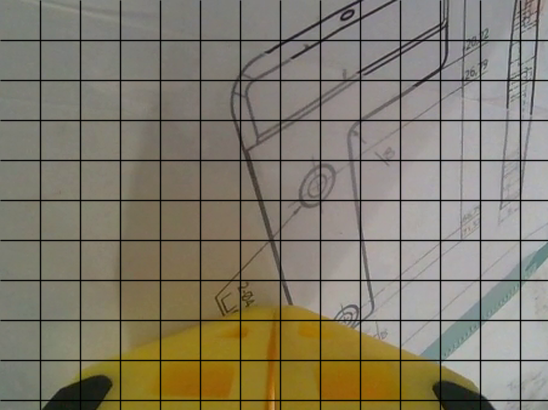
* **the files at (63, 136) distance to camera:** 56 millimetres.
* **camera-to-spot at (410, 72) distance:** 88 millimetres.
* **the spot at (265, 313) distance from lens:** 85 millimetres.
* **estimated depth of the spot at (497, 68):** 105 millimetres.
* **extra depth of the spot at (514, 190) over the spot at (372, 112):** 52 millimetres.
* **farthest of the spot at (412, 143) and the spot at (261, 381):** The spot at (412, 143).
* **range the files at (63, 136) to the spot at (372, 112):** 54 millimetres.
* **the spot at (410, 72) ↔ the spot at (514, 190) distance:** 71 millimetres.
